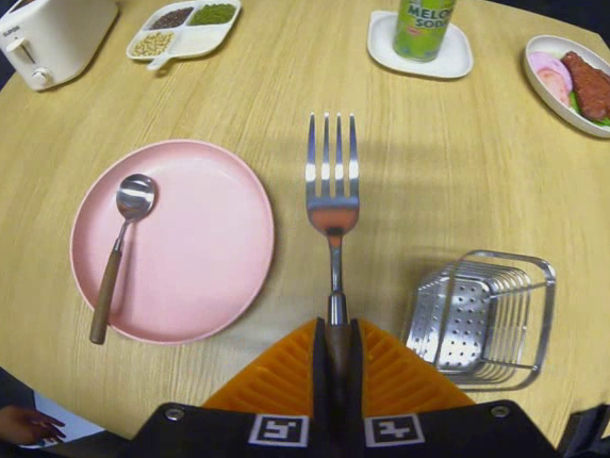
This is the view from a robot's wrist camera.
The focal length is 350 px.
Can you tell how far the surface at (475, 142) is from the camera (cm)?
32.8
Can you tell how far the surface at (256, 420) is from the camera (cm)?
7.3
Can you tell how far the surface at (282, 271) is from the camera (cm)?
29.8
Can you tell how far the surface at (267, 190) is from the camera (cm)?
32.5
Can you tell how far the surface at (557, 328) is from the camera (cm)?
25.3
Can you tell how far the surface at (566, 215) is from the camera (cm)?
28.8
